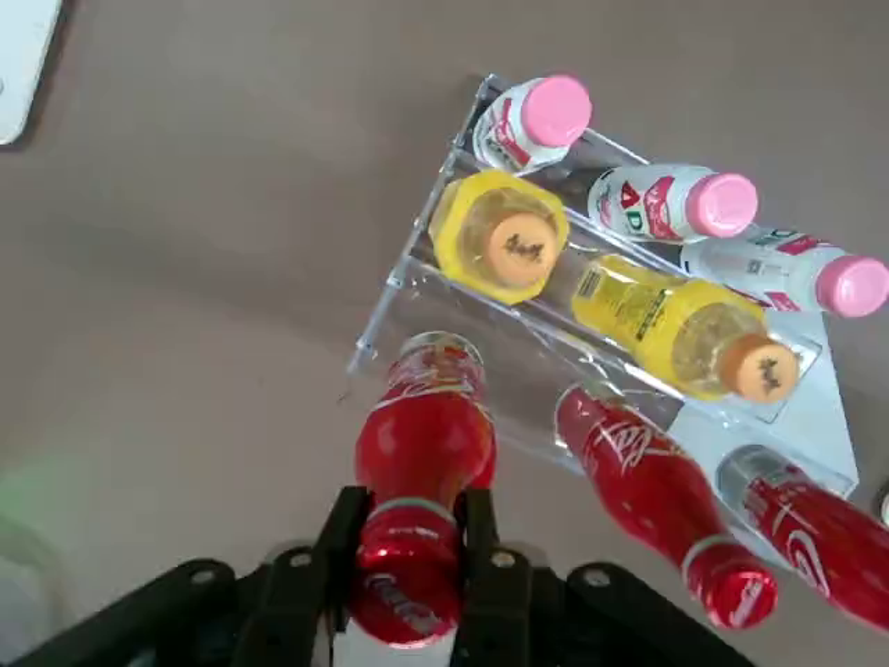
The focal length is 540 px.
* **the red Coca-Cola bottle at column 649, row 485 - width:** 1.7 inches
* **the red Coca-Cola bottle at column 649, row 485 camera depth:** 9.8 inches
